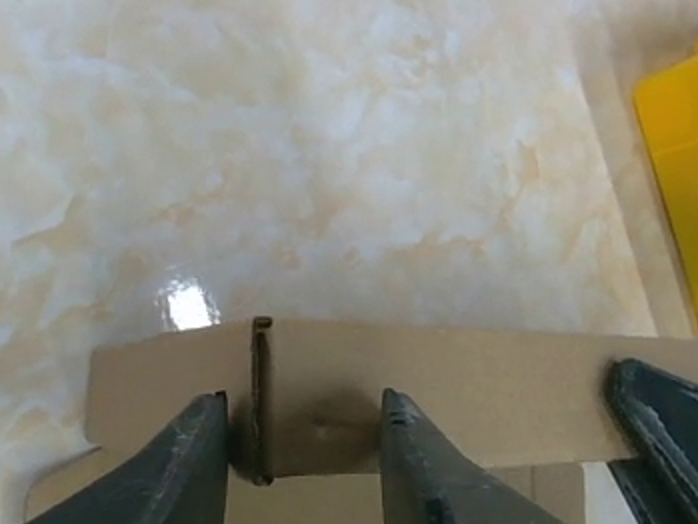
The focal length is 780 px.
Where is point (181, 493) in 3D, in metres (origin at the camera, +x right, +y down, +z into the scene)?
(-0.021, 0.029, 0.094)

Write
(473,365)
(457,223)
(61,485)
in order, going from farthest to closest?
1. (457,223)
2. (61,485)
3. (473,365)

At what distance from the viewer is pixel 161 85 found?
278 mm

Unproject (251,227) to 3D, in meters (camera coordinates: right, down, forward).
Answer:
(-0.037, -0.013, 0.290)

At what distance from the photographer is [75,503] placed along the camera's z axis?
3.55 inches

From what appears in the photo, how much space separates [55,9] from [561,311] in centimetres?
25.0

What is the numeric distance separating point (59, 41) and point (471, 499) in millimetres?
226

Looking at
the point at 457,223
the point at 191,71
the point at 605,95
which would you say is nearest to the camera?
the point at 191,71

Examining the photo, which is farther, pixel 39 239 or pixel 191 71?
pixel 191 71

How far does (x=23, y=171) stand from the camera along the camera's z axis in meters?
0.248

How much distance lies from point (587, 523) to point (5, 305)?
274 millimetres

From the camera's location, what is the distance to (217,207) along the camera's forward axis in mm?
284

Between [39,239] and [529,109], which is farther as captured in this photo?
[529,109]

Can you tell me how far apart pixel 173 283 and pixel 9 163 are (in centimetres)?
6.6

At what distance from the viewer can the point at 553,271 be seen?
14.59 inches

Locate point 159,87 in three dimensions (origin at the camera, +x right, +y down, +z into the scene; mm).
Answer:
(-68, -62, 278)

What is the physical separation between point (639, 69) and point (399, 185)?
0.174m

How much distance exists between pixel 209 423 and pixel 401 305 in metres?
0.201

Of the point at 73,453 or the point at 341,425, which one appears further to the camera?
the point at 73,453

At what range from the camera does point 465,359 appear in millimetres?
164

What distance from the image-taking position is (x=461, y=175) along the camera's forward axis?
1.141ft

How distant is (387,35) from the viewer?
1.100ft

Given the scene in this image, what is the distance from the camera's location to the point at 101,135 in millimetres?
264
